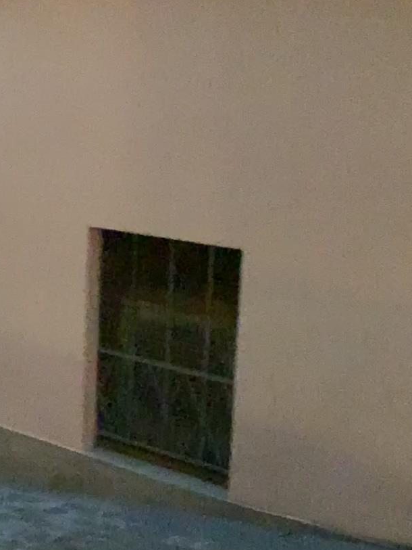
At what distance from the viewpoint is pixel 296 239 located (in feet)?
12.2

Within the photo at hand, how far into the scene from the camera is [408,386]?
3539mm

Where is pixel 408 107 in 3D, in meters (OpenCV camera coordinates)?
(0.64, -0.53, 3.44)

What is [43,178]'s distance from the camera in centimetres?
439

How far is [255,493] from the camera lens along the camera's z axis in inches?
155

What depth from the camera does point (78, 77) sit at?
166 inches

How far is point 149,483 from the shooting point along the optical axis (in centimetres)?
432

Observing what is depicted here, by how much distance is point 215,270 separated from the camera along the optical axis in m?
3.98

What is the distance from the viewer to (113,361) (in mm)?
4446

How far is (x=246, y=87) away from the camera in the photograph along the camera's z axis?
377 cm
